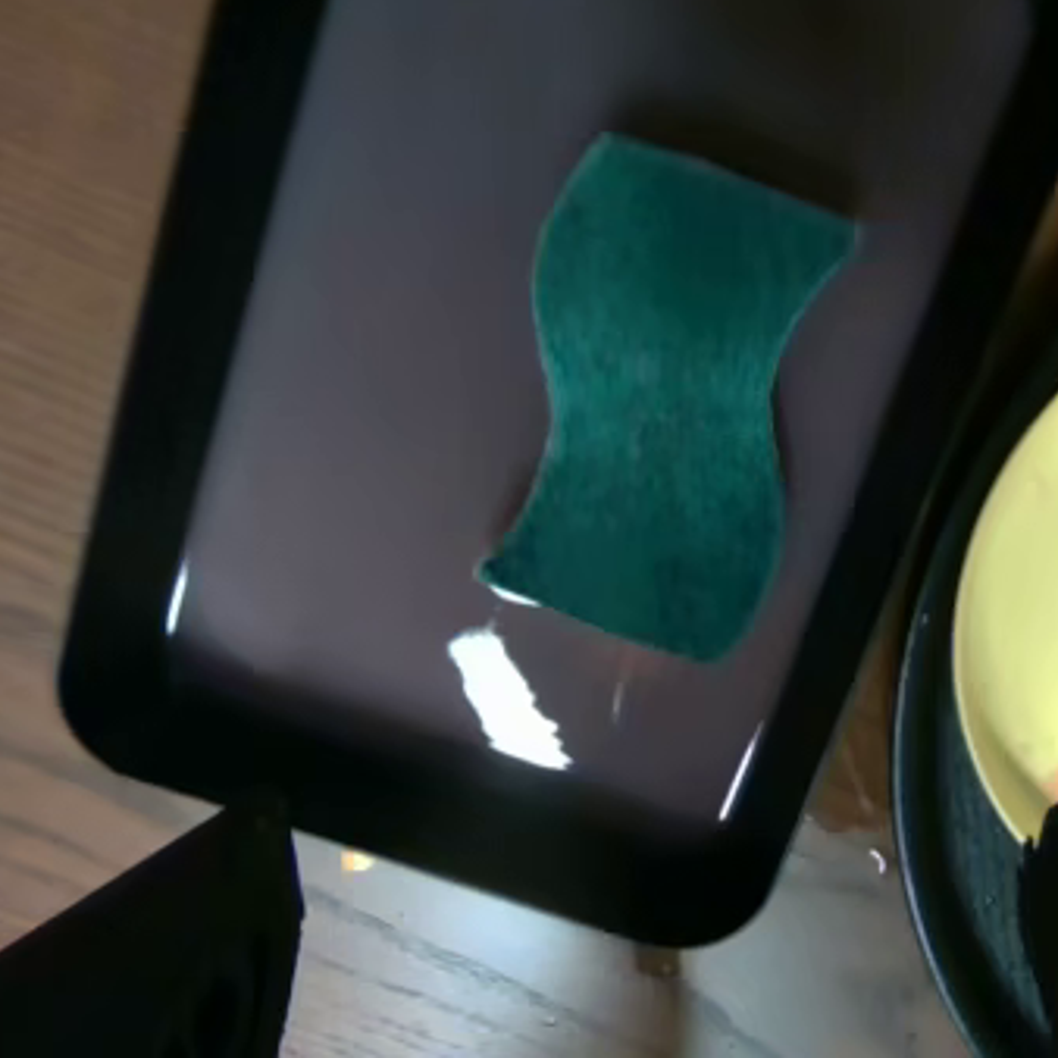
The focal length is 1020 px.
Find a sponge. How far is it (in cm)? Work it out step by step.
Pixel: (662, 392)
Edge pixels: (599, 631), (716, 167)
Apparent size = sqrt((716 - 599)**2 + (631 - 167)**2) = 479 px
Real size ~ 11.5 cm
Depth = focal length * real size / apparent size = 1020 * 11.5 / 479 = 24.5 cm
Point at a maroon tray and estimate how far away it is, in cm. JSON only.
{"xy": [327, 464], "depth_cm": 27.8}
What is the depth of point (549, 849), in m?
0.29
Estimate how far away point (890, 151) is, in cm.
25.9
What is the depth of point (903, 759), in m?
0.27
